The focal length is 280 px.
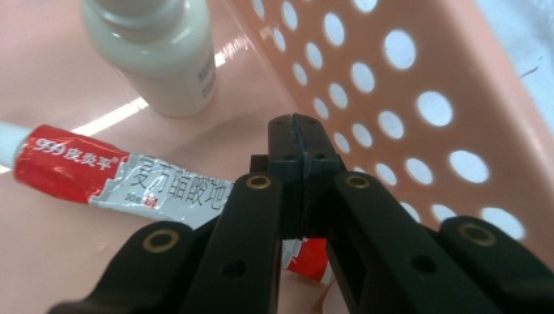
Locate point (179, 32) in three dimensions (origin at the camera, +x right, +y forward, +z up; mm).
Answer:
(-23, 68, 30)

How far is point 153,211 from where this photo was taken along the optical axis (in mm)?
100

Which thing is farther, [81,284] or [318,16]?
[81,284]

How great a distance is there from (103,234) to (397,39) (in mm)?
120

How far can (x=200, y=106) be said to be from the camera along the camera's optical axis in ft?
0.368

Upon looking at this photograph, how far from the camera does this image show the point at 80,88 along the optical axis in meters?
0.113

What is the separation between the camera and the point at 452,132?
62 mm

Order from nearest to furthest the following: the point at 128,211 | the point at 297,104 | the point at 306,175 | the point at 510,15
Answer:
the point at 306,175 < the point at 128,211 < the point at 297,104 < the point at 510,15

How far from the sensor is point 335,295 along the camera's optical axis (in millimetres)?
124

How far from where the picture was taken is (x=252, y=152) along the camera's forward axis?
0.405ft

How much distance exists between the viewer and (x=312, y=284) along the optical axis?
124mm

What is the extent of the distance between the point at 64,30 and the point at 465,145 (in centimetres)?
14.6

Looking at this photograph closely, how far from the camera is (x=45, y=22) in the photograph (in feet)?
0.369

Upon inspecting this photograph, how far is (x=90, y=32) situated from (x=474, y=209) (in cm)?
10.2

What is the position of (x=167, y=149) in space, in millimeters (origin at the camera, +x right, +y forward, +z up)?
(-45, 117, 3)

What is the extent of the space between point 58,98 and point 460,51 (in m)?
0.135

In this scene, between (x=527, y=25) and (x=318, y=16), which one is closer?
(x=318, y=16)
